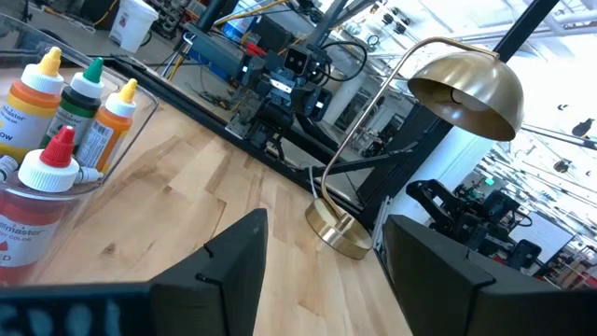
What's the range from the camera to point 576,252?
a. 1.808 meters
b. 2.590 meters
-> b
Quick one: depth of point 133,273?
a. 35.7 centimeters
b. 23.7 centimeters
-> b
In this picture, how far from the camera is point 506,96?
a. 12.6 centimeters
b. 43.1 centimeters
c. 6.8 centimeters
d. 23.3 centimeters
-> b
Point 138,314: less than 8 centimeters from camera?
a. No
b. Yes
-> b
